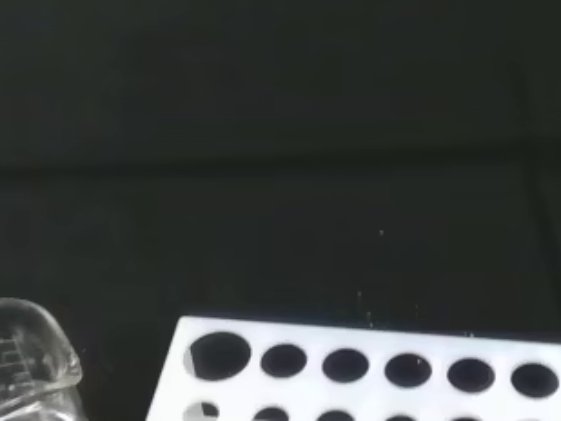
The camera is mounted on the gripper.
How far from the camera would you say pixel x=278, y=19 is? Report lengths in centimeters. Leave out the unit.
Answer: 86.5
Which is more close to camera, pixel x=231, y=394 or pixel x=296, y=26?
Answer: pixel x=231, y=394
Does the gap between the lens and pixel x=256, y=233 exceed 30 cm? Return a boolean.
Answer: true
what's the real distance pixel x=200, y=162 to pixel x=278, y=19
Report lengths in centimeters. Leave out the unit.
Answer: 17.3
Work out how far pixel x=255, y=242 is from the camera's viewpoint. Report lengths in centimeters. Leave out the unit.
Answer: 69.1
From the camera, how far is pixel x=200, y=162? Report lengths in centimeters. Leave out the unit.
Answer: 74.8
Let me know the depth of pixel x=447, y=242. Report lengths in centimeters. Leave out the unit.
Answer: 67.8
